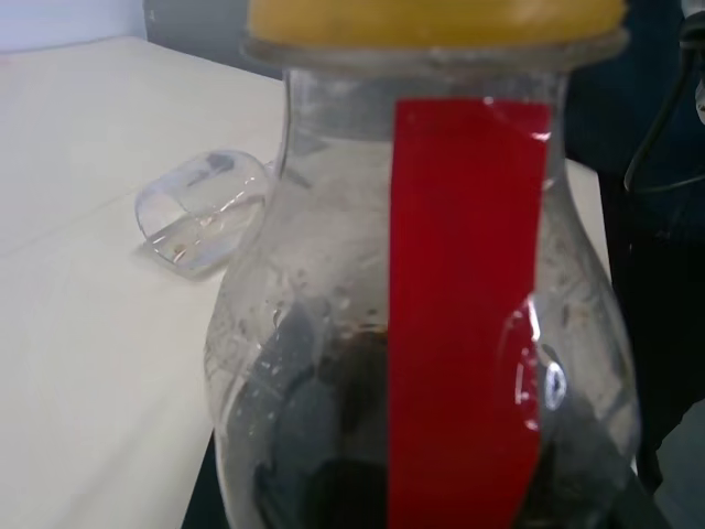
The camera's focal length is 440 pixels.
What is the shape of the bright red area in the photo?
A tall, narrow rectangle
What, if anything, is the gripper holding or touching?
No gripper fingers are visible, so it cannot be determined whether anything is being held or touched.
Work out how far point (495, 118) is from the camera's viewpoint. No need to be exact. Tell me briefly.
About 79 mm from the camera.
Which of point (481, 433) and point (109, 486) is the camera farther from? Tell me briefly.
Point (109, 486), I'd say.
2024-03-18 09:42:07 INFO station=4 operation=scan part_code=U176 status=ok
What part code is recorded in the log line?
The recorded part code is U176.
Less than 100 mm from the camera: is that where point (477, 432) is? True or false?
True.
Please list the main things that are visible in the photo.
Clear container with yellow top and red strip, clear cup-like object, white table, dark cable
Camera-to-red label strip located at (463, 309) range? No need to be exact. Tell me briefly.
Somewhere near 67 mm.
